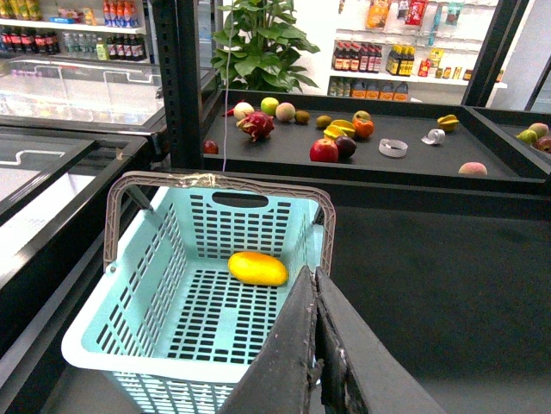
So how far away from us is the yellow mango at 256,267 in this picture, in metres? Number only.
0.671
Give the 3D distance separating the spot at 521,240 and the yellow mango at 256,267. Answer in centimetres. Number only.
72.0
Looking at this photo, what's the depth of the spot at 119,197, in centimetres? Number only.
43.3
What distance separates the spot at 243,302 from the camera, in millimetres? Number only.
654
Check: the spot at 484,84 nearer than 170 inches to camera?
yep
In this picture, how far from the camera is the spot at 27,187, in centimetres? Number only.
66.9
